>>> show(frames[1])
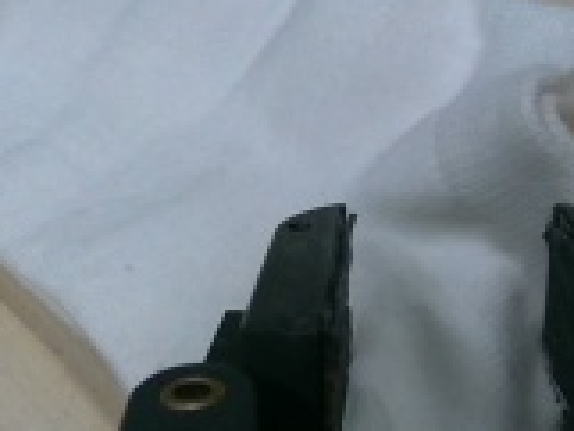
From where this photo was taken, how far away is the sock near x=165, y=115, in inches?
It's 5.2 inches away.
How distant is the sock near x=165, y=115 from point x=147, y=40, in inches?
Around 0.7 inches, point to point.
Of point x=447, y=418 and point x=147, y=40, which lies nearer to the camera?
Point x=447, y=418 is nearer.
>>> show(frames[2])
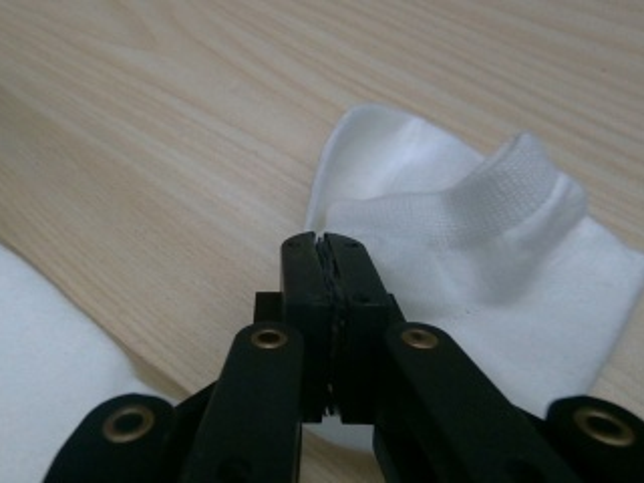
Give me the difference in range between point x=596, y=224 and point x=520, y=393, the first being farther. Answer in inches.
About 1.7 inches.
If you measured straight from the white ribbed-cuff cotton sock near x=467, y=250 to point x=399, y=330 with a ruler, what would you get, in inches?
Just about 2.2 inches.
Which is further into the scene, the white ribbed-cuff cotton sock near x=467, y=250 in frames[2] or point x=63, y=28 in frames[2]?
Point x=63, y=28 in frames[2] is deeper.
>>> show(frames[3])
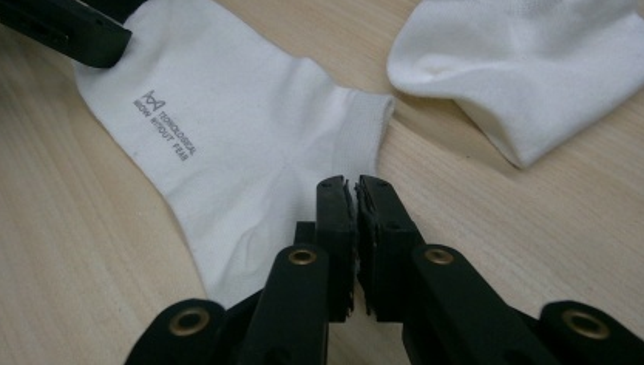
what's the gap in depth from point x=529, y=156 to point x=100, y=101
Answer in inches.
It's 1.3 inches deeper.
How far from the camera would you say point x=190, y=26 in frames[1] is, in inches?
Its depth is about 5.6 inches.
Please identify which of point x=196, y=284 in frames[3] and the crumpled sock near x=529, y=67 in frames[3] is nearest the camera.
It looks like point x=196, y=284 in frames[3] is nearer.
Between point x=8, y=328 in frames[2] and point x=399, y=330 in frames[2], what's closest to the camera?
Point x=399, y=330 in frames[2], by the look of it.
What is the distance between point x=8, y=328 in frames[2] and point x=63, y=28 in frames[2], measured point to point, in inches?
Looks like 5.2 inches.
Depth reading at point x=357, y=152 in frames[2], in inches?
5.4 inches, roughly.
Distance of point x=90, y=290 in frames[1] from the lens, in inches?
Somewhere near 4.4 inches.
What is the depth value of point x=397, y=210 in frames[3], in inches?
Point x=397, y=210 in frames[3] sits about 3.1 inches away.
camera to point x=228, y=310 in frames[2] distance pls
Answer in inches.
5.1 inches.
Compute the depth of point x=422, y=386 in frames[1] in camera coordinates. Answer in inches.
3.6 inches or so.
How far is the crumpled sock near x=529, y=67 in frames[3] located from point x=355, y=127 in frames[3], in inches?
~3.0 inches
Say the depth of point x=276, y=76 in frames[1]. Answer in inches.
I'd estimate 5.1 inches.
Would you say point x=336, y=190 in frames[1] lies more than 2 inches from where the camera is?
Yes.
